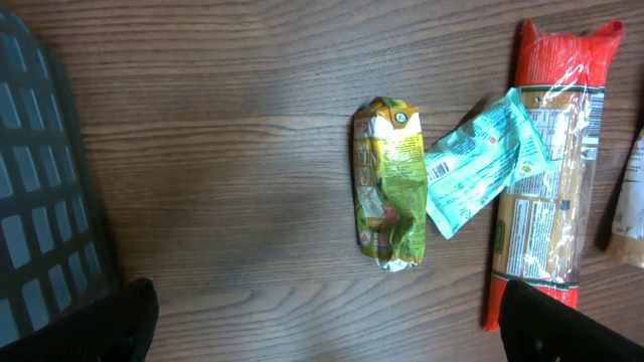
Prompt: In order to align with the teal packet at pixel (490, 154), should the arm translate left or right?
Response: Right

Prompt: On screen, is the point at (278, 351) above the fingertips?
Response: No

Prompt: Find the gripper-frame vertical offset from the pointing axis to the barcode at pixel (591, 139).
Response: 2.1cm down

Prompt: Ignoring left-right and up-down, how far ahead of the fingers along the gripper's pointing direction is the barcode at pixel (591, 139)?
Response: 20.8cm

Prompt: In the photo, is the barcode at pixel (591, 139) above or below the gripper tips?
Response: Above

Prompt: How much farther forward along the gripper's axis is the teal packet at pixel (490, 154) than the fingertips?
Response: 20.5cm

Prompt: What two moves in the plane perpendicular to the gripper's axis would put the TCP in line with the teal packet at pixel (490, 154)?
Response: 15.1cm right, 3.5cm down

